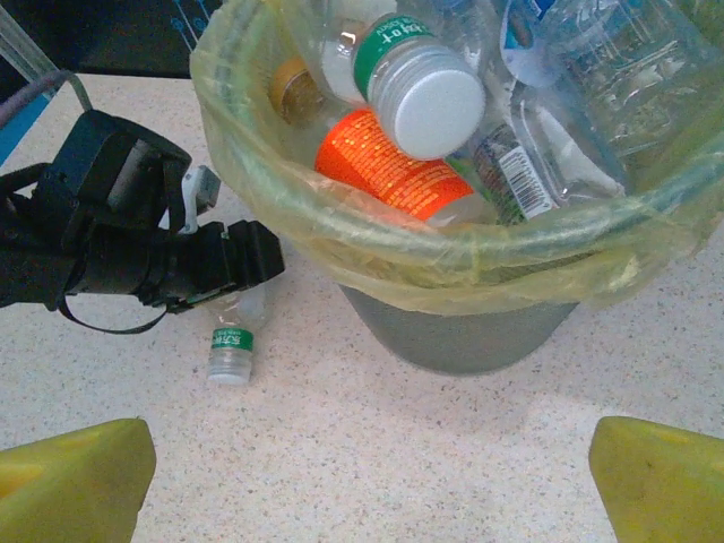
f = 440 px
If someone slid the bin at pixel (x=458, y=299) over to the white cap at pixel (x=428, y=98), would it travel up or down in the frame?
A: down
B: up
B: up
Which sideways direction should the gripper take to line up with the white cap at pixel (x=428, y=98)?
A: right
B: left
A: right
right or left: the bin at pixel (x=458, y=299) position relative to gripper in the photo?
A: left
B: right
B: right
